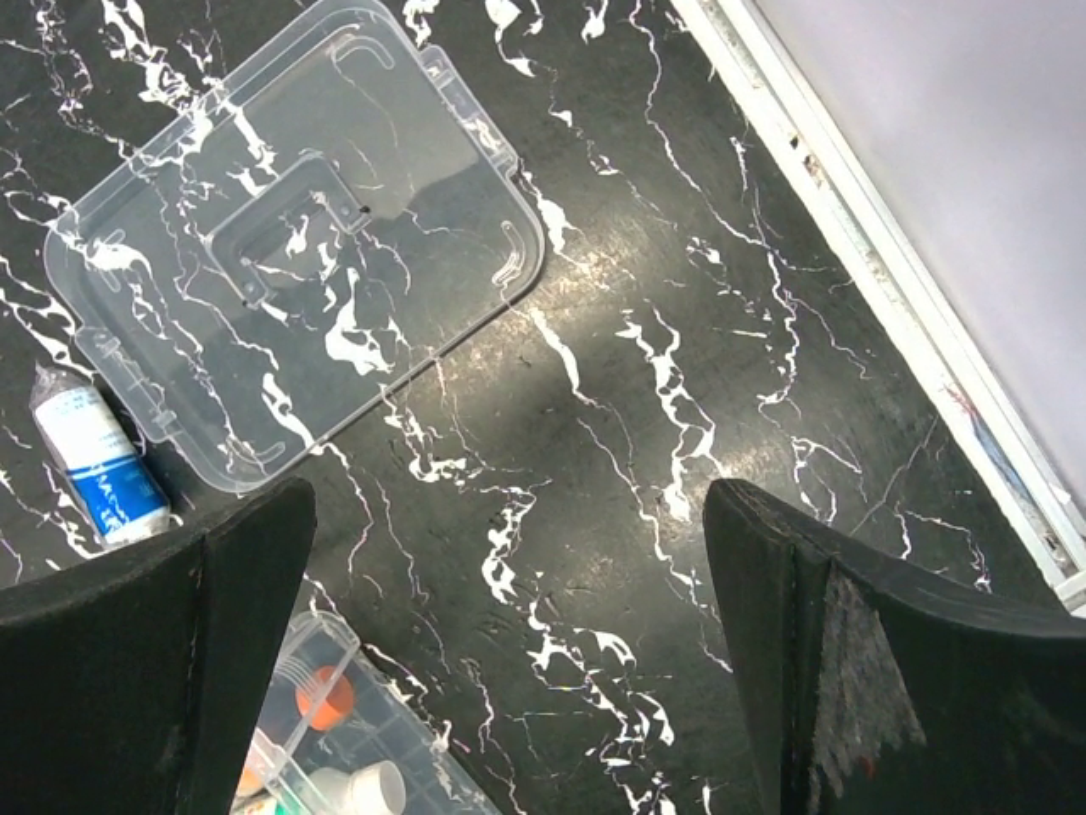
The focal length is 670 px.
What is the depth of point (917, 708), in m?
0.069
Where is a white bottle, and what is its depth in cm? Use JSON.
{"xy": [375, 790], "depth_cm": 34.9}
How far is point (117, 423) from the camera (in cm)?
35.9
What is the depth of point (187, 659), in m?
0.093
